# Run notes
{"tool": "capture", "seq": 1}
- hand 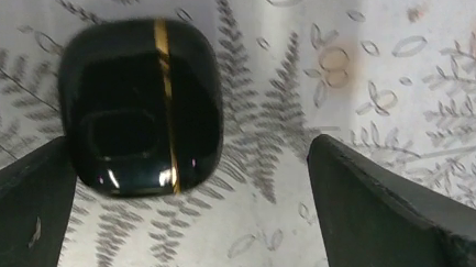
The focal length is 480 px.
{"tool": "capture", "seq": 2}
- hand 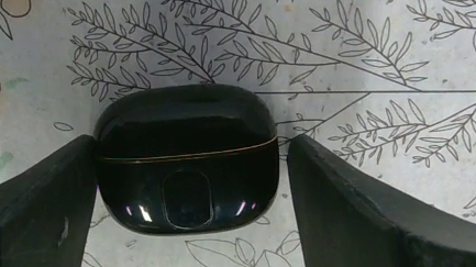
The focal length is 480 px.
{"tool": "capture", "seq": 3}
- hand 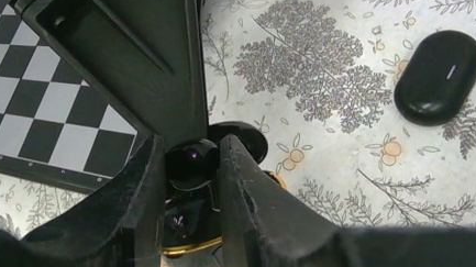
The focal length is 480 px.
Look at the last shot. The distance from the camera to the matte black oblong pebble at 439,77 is 28.8 centimeters.
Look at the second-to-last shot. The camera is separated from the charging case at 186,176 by 13.1 centimeters.
